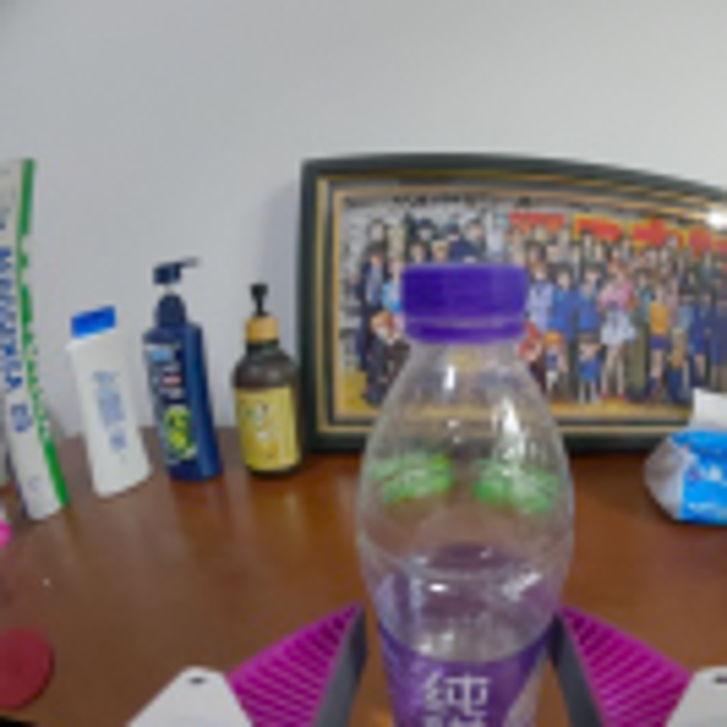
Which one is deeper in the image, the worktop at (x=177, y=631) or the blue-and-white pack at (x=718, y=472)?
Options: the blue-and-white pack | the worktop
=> the blue-and-white pack
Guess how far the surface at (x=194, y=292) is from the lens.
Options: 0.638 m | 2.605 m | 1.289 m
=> 0.638 m
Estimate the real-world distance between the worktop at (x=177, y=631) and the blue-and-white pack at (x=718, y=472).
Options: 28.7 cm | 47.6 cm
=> 47.6 cm
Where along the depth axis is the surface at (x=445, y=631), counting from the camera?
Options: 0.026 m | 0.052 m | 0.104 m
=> 0.104 m
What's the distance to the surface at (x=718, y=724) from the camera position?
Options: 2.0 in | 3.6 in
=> 2.0 in
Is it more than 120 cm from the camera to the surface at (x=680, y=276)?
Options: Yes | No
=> No
